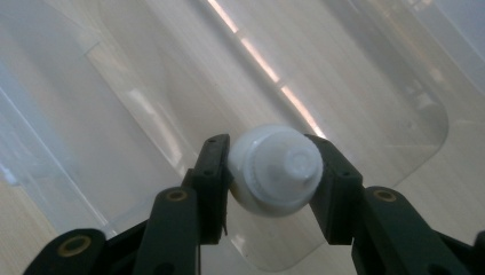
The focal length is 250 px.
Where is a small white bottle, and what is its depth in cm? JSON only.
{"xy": [275, 157], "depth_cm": 7.4}
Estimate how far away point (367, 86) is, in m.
0.177
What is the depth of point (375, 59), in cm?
17.7
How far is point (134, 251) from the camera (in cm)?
6.3
